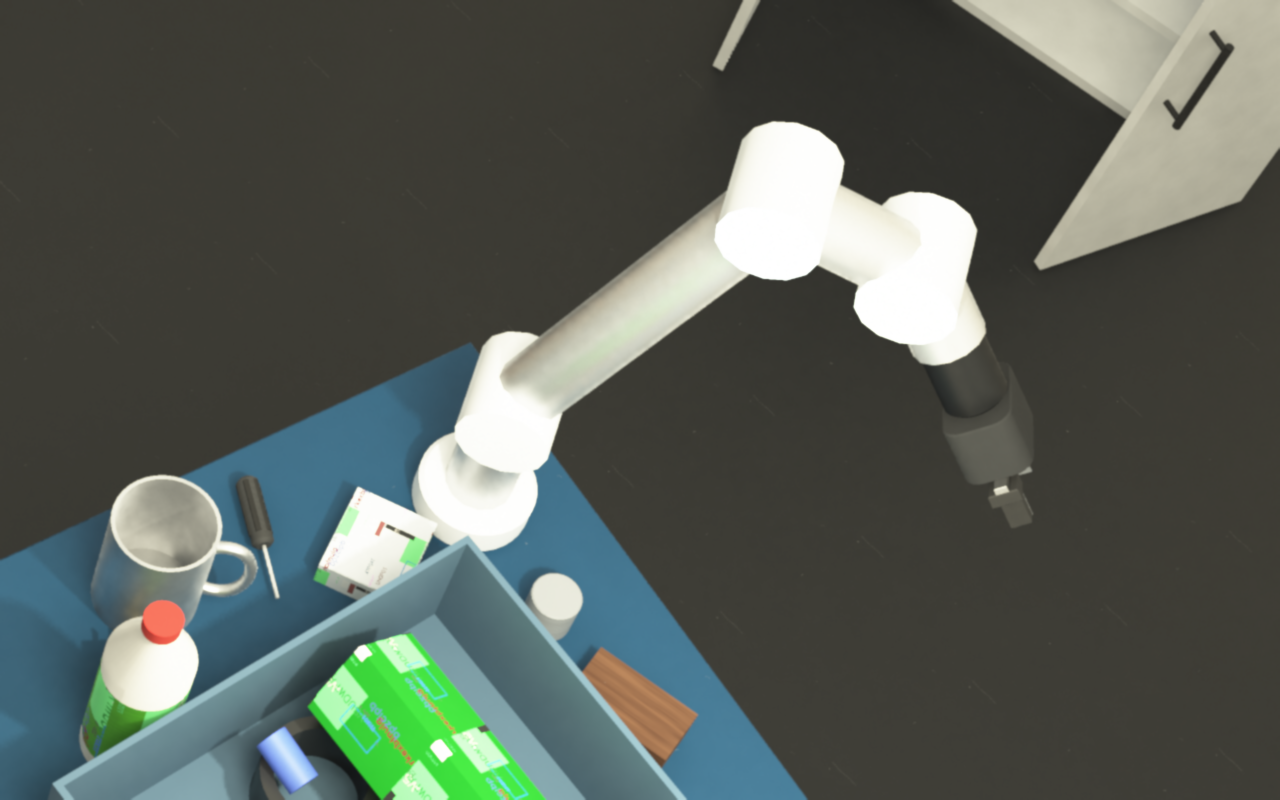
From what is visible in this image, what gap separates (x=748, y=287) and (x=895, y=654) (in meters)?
0.505

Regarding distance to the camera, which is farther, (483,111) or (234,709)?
(483,111)

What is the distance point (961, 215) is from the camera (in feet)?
8.108

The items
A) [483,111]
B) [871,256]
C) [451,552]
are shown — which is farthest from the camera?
[483,111]

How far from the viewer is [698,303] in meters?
2.462

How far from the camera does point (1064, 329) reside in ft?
13.381

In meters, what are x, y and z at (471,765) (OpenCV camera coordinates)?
(-0.127, 0.276, 2.501)

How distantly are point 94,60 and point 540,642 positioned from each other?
1.524 meters

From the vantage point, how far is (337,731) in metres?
2.536

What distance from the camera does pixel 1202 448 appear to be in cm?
403.8

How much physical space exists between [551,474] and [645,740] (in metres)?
0.278

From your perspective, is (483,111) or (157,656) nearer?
(157,656)

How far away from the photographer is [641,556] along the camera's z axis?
12.242 feet

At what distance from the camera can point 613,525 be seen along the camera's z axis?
374.3 cm

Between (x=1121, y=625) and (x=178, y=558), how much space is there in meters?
1.519

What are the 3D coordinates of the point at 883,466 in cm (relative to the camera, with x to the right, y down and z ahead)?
(28.6, 7.8, 389.1)

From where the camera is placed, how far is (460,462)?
2712 mm
